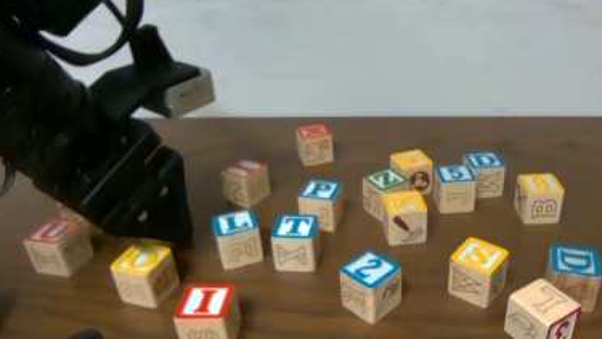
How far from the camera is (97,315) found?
365 mm

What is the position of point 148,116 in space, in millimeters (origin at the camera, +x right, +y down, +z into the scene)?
(-183, -64, 669)

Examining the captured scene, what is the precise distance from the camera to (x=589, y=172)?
18.54 inches

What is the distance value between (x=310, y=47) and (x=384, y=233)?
0.27 meters

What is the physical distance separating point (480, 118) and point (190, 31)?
0.35 meters

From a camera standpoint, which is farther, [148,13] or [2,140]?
[148,13]

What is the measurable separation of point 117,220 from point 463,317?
0.753 ft

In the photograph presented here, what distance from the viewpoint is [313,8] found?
0.58 meters

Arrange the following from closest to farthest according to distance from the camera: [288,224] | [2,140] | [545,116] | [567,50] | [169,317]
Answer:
[2,140], [169,317], [288,224], [567,50], [545,116]

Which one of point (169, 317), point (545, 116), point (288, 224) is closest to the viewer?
point (169, 317)

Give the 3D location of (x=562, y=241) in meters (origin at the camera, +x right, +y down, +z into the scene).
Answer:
(0.206, 0.057, 0.384)

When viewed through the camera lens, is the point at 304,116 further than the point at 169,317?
Yes

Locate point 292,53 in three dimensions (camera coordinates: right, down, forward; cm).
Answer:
(-0.7, -13.1, 60.5)

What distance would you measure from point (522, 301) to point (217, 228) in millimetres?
216

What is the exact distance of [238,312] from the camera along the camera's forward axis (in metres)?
0.33

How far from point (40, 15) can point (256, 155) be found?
28.0 centimetres

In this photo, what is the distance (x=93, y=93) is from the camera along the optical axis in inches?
13.78

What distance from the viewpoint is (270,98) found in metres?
0.64

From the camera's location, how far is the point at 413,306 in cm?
34.0

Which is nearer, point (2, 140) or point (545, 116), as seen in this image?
point (2, 140)

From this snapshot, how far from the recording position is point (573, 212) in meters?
0.41

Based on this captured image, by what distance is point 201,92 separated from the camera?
1.234 ft

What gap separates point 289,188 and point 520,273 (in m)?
0.22
